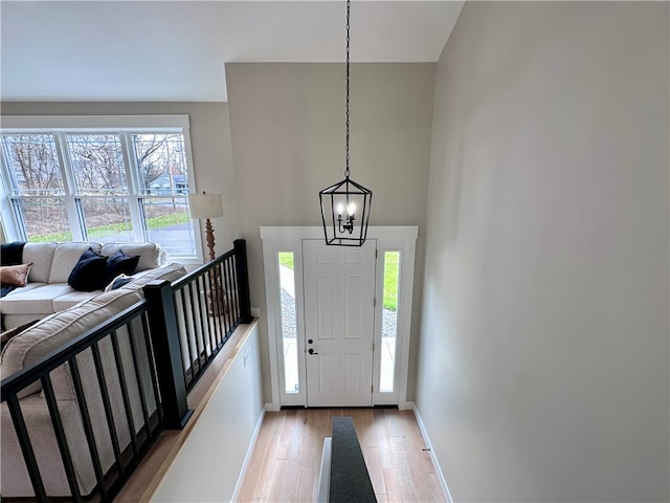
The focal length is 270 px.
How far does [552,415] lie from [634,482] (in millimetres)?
320

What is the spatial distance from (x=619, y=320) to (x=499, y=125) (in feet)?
3.67

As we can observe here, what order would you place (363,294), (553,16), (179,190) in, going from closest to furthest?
(553,16) → (363,294) → (179,190)

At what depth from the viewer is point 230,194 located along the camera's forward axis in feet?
12.6

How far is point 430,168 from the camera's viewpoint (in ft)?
8.42

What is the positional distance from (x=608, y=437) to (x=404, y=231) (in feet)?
6.67

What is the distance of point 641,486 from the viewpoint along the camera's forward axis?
0.76 m

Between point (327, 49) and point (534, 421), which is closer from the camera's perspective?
point (534, 421)

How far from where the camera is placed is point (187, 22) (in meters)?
2.07

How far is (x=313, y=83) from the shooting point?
245 cm

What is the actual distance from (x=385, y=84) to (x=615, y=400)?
2610 mm

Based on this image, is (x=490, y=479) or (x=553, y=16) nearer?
(x=553, y=16)

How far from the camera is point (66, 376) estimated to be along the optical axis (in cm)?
120

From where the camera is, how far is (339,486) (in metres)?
0.58

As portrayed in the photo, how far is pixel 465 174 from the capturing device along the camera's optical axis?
1.88 meters

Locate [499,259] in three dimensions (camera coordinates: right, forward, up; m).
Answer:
(0.92, 1.47, -0.04)

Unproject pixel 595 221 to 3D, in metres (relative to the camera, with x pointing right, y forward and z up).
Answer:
(0.88, 0.90, 0.10)

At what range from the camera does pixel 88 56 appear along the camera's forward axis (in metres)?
2.50

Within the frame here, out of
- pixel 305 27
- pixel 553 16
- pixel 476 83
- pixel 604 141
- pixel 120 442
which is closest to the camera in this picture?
pixel 604 141

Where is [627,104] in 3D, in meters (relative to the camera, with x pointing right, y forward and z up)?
(0.87, 0.79, 0.44)

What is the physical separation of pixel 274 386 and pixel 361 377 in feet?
3.32

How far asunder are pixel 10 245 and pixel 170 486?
4.72 m

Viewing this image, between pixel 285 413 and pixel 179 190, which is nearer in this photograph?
pixel 285 413
